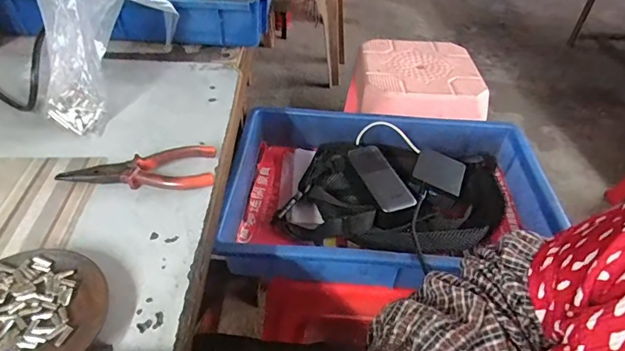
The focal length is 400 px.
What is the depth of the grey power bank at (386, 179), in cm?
58.9
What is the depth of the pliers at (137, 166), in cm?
39.6
